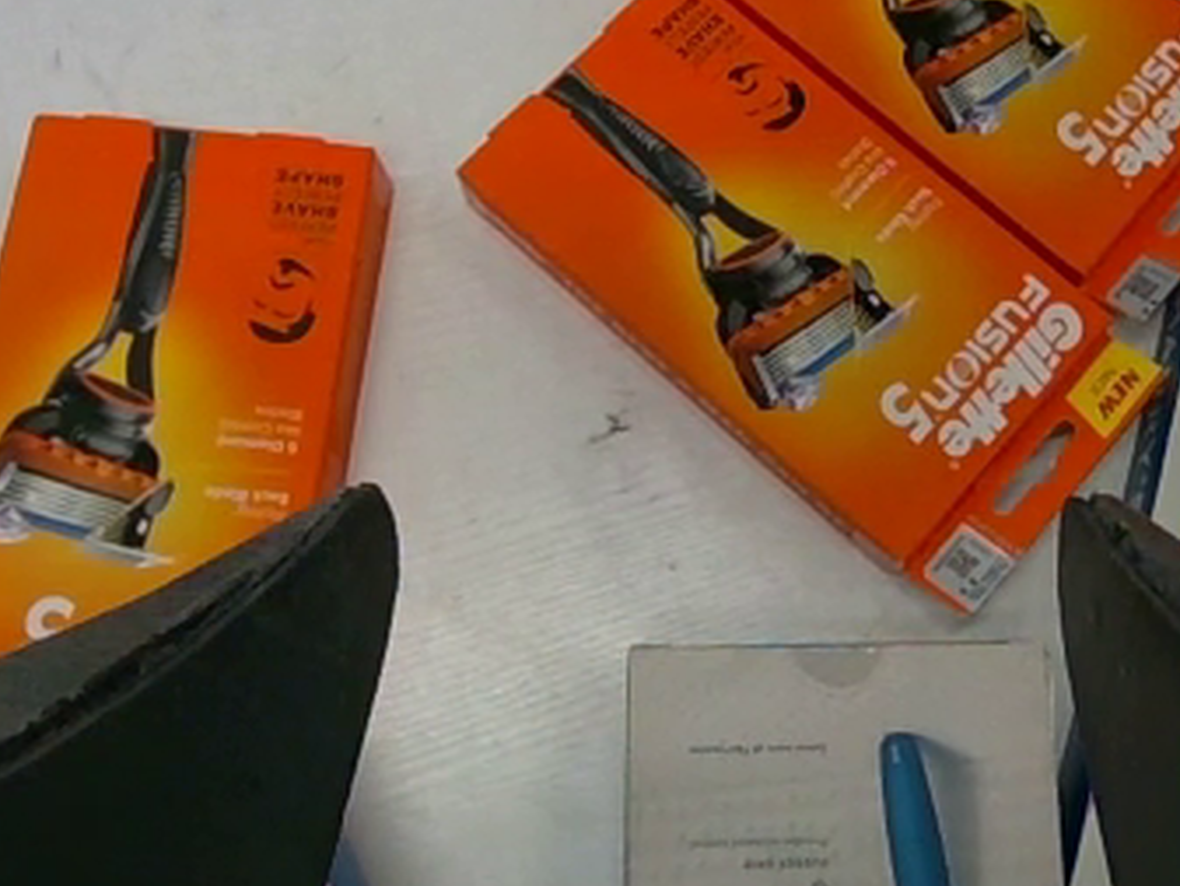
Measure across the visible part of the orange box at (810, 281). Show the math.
Actual span ≈ 9.9 cm
Endpoints: (705, 403), (919, 157)
Span in pixels = √((919 - 705)² + (403 - 157)²) = 326 px
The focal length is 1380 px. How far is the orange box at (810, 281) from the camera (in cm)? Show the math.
Distance from the camera = focal length × actual span / span in pixels = 1380 × 9.9 / 326 = 41.9 cm
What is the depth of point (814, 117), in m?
0.42
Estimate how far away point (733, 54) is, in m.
0.42
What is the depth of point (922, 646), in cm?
36.5
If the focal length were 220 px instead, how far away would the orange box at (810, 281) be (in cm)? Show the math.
Distance from the camera = focal length × actual span / span in pixels = 220 × 9.9 / 326 = 6.7 cm
